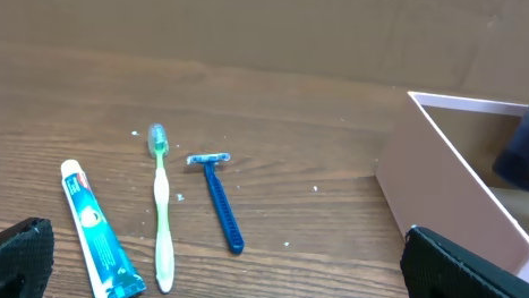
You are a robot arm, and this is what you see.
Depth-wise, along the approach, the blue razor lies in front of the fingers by 24.1 centimeters.
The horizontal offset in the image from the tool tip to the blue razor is 1.7 centimeters left.
